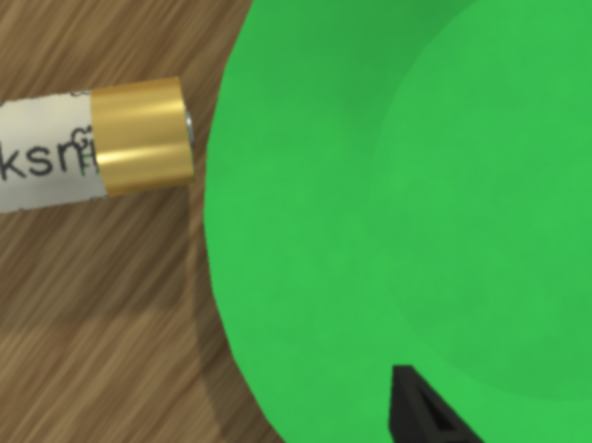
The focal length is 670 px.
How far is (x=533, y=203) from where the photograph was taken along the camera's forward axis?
0.240 m

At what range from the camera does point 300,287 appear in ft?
0.730

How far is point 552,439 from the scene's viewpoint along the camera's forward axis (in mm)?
257

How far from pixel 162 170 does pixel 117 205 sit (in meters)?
0.038

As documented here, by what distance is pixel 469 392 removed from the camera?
250 millimetres

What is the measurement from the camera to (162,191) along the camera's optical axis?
221mm

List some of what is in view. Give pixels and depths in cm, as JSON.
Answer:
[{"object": "plate", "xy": [500, 165], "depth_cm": 23.5}, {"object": "battery", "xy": [82, 146], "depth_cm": 18.1}]

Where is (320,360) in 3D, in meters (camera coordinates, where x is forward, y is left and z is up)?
(0.228, -0.008, -0.046)

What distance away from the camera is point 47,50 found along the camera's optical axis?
0.204 metres

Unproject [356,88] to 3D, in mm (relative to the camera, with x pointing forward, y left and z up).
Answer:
(217, -19, 43)

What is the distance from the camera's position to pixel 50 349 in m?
0.225

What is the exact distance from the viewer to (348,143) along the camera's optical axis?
22.1 cm
